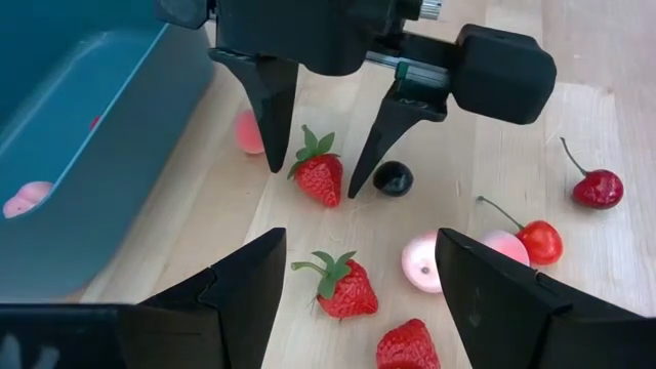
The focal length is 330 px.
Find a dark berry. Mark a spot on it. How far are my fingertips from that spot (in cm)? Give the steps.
Where the fingertips would meet: pixel (361, 245), depth ≈ 11.0 cm
Dark berry: pixel (392, 178), depth ≈ 21.1 cm
Ahead = object depth - fingertip depth = 21.1 - 11.0 = 10.1 cm
Right of the fingertips ≈ 2.9 cm
Down from the fingertips ≈ -2.5 cm
Distance = sqrt(ahead^2 + right^2 + down^2) = sqrt(10.1^2 + 2.9^2 + (-2.5)^2) = 10.8 cm
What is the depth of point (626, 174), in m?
0.216
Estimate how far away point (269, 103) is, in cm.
18.2
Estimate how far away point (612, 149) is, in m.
0.225
